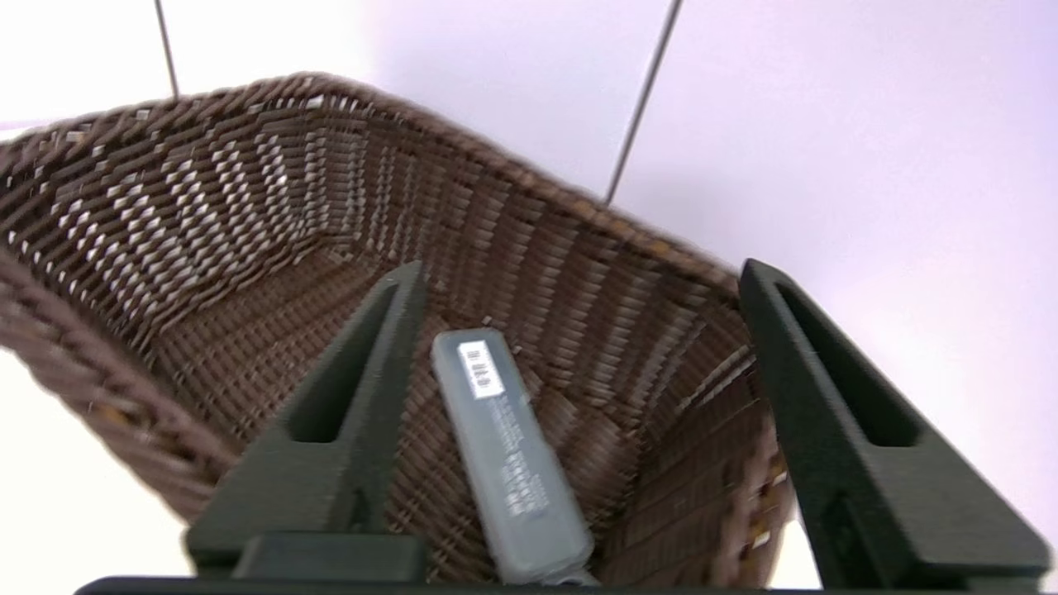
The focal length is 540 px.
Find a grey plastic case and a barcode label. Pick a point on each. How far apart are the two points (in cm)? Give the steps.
Grey plastic case: at (538, 535), depth ≈ 22.8 cm
Barcode label: at (479, 364), depth ≈ 29.1 cm
Offset across the image ≈ 7.3 cm
Depth offset = 29.1 - 22.8 = 6.3 cm
Distance = √(offset across the image² + depth offset²) = √(7.3² + 6.3²) = 9.6 cm
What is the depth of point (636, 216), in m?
0.27
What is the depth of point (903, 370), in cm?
22.3
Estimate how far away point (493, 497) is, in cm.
23.8
